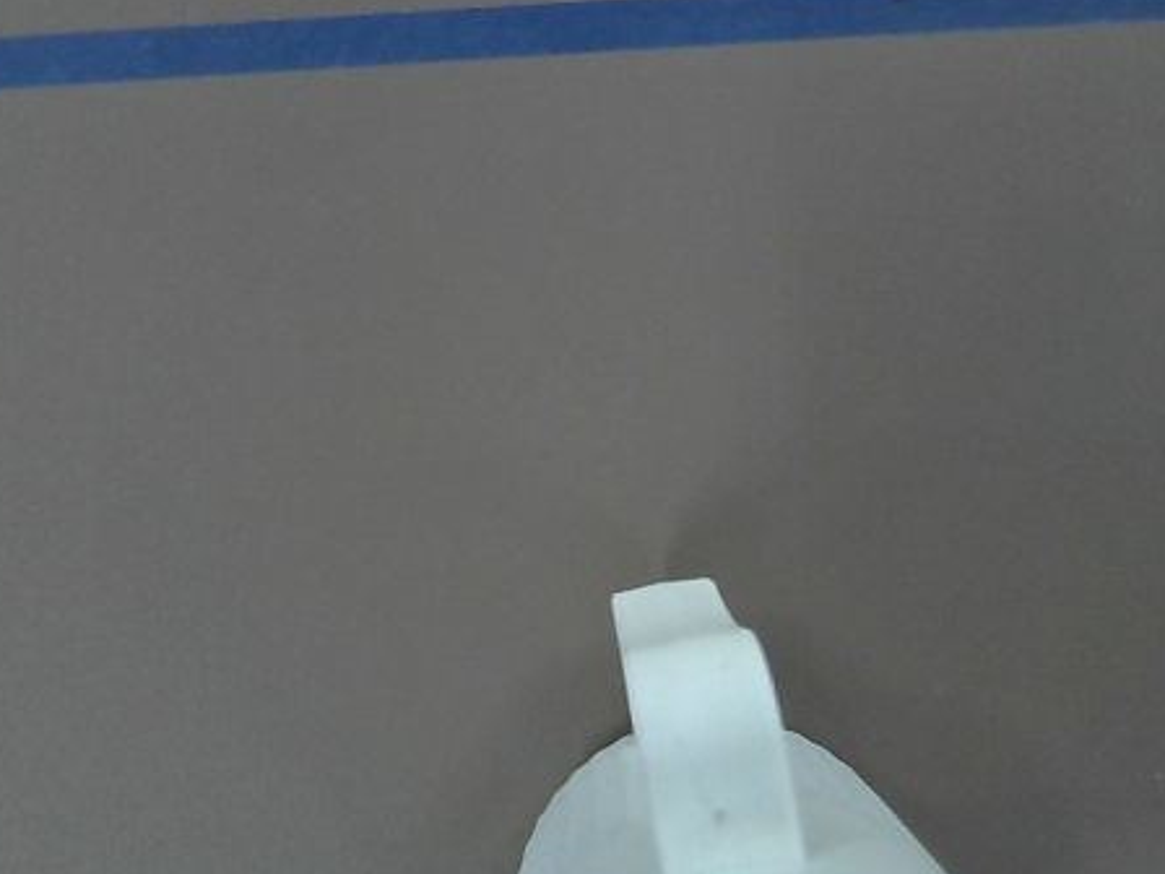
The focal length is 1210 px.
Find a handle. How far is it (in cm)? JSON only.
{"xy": [695, 672], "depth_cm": 15.5}
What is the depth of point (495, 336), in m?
0.236
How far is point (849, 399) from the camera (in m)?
0.234
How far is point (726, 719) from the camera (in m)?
0.153
